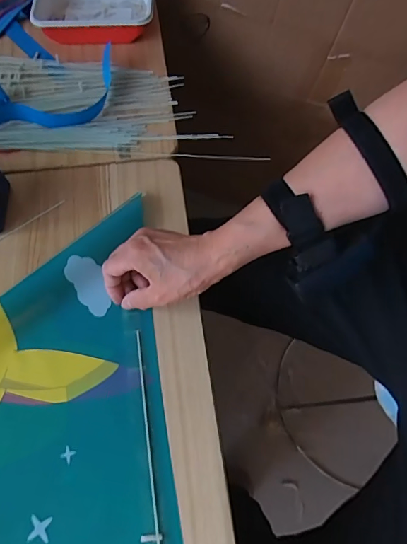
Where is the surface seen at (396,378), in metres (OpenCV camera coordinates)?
(0.176, 0.097, 0.413)

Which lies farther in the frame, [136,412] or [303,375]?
[303,375]

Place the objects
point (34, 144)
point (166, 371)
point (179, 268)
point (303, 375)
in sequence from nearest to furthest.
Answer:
point (179, 268) → point (166, 371) → point (34, 144) → point (303, 375)

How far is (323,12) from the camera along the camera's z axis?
53.8 cm

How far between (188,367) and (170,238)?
0.128 m

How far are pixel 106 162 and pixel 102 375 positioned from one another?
252mm

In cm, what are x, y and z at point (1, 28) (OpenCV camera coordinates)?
(-29.6, -35.6, 51.7)

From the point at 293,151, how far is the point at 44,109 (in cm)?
47.3

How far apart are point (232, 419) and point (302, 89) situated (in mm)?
652

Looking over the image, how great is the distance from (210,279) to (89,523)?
232 millimetres

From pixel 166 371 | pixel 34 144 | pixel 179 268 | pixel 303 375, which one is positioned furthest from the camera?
pixel 303 375

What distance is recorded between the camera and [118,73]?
1.680 feet

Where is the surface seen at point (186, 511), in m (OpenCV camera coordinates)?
(-0.018, 0.201, 0.353)

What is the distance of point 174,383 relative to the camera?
0.387 meters

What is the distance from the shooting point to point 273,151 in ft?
2.537

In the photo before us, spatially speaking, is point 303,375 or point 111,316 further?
point 303,375

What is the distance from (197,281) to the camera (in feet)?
1.143

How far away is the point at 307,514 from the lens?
82.7cm

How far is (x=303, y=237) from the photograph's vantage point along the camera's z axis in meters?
0.327

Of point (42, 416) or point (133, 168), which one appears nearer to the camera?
point (42, 416)

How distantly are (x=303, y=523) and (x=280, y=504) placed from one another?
47 mm

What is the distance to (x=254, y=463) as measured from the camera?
85.0 cm

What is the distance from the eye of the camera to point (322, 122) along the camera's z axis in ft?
2.354
